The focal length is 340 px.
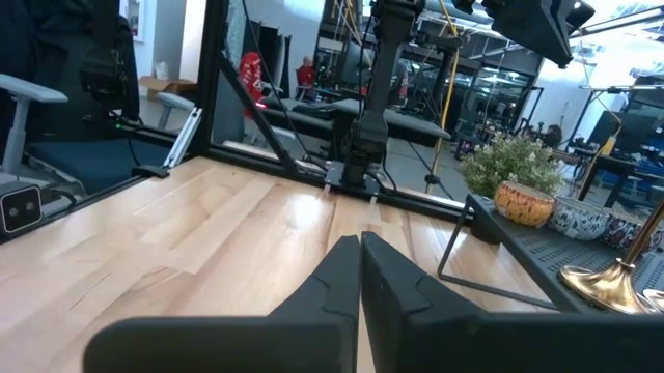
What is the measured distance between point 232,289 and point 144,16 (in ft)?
18.783

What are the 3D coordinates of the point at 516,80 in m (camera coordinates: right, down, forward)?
(2.641, -1.529, 4.704)

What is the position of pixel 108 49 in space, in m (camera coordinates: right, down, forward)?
(-0.475, -0.301, 0.718)

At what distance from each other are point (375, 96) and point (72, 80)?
4.396 feet

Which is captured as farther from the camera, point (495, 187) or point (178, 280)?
point (495, 187)

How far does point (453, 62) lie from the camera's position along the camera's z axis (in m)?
1.503

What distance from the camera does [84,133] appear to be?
4.786ft

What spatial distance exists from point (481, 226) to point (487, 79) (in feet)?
15.760

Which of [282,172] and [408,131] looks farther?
[408,131]

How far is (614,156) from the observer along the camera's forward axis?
4.064 metres

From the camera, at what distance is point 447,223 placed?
0.747 m

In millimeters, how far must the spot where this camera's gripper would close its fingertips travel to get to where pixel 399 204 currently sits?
675

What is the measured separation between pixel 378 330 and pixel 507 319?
0.174ft

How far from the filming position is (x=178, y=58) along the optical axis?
542.7 centimetres

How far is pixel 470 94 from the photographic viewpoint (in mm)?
4833

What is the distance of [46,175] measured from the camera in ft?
4.329

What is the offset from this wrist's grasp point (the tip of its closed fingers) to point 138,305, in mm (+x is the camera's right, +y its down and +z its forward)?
(-193, 93, 210)

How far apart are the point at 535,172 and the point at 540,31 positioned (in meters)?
0.332

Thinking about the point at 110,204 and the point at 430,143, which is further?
the point at 430,143

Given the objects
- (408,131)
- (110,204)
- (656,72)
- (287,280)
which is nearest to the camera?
(287,280)

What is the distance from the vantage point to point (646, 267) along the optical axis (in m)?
0.355

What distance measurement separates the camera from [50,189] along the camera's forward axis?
0.405 metres

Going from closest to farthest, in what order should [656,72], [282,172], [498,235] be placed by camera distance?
[498,235]
[282,172]
[656,72]

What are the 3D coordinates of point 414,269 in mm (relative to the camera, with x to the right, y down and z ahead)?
(19, 19, 76)

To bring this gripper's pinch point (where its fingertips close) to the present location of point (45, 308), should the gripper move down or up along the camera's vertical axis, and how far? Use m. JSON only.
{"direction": "down", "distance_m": 0.086}

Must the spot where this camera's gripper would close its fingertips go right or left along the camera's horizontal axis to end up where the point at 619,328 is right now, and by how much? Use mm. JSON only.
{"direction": "right", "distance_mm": 20}

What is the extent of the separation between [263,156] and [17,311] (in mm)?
571
